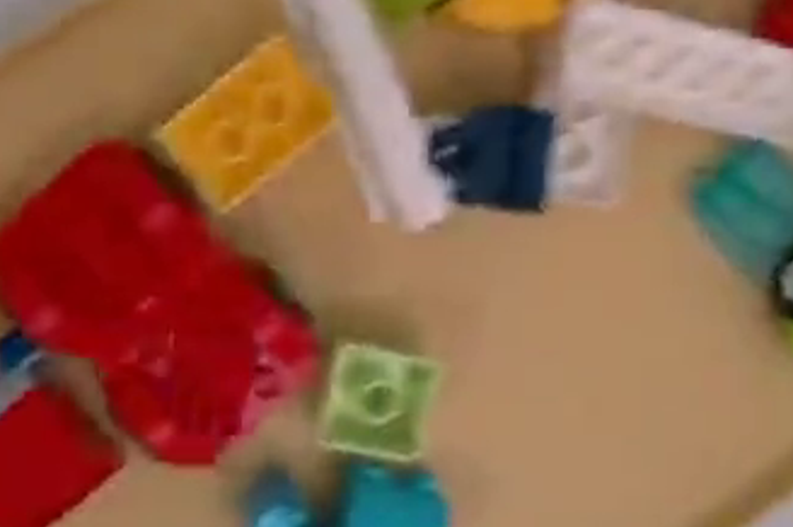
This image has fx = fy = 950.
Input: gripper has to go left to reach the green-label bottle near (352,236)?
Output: I can't see the green-label bottle here.
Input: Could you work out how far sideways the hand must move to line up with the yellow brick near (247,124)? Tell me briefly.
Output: 4.3cm to the left, approximately.
